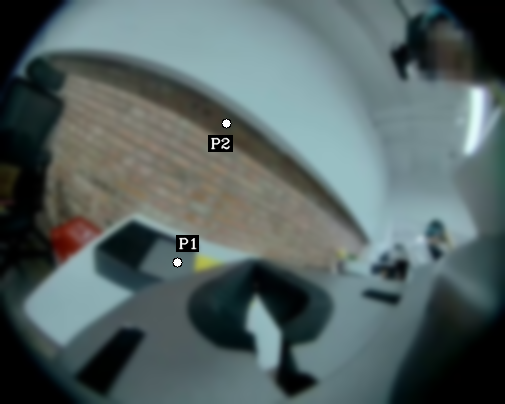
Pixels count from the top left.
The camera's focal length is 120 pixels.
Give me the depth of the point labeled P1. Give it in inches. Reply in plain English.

The z-distance from the camera to the point labeled P1 is 11.2 inches.

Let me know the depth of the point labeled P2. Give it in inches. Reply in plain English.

The point labeled P2 has a depth from the camera of 21.7 inches.

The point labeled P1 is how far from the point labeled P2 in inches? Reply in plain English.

The actual distance between the point labeled P2 and the point labeled P1 is close to 25.4 inches.

